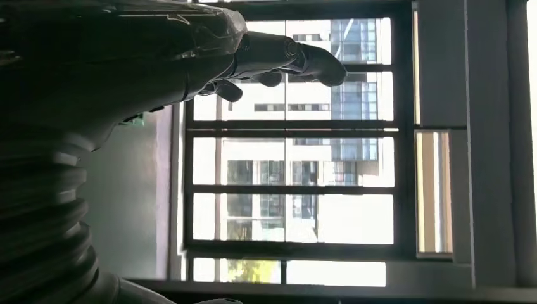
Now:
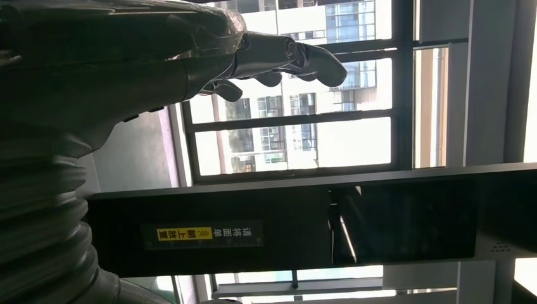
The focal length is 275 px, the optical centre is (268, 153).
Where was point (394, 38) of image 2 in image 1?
[396, 119]
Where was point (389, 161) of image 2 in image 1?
[392, 242]
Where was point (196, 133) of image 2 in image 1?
[195, 194]
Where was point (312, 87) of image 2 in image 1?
[315, 154]
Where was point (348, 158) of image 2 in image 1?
[349, 233]
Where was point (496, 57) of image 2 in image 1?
[495, 147]
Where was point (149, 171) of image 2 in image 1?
[135, 242]
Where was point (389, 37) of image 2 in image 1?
[391, 118]
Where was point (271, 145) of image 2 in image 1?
[270, 209]
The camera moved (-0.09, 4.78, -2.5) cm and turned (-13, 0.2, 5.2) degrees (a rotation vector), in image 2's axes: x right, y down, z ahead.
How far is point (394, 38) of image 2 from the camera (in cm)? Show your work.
Match in image 1: (396, 119)
Lens distortion: small
Without the rotation = (396, 119) rotated by (13, -0.2, -5.2) degrees = (396, 40)
Disparity in x = 396 − 394 = 2 px, too small to triangulate
Estimated depth ≈ 259.0 cm
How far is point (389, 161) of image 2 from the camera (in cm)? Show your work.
Match in image 1: (392, 242)
Lens distortion: small
Without the rotation = (392, 242) rotated by (13, -0.2, -5.2) degrees = (390, 166)
Disparity in y = 166 − 161 = 5 px, too small to triangulate
Estimated depth ≈ 281.9 cm
